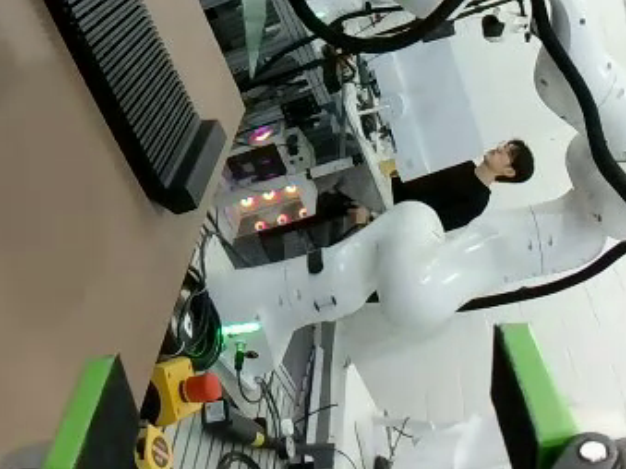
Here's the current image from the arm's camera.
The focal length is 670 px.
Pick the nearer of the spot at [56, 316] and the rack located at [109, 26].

spot at [56, 316]

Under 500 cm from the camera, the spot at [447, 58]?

yes

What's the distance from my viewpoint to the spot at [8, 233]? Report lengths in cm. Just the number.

48.4

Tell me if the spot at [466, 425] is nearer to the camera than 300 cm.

yes

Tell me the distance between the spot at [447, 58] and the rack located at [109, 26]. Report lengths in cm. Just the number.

206.5

